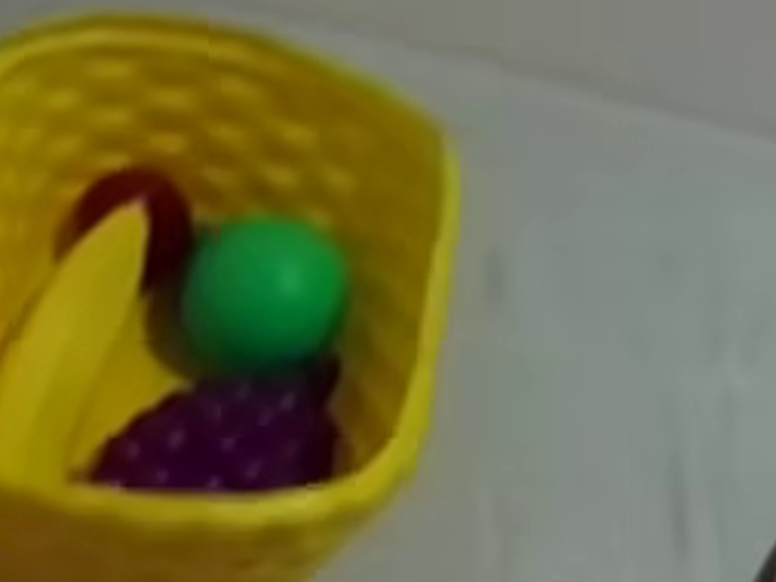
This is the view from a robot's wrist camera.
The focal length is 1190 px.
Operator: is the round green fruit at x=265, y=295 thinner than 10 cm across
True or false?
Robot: true
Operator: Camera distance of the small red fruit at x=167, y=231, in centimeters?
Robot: ~47.5 cm
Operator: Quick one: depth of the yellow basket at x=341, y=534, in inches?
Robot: ~13.8 in
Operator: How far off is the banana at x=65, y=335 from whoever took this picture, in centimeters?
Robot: ~42.3 cm
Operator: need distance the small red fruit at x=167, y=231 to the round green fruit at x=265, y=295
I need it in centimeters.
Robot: ~6.7 cm
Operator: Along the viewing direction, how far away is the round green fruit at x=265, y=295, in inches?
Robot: ~17.2 in
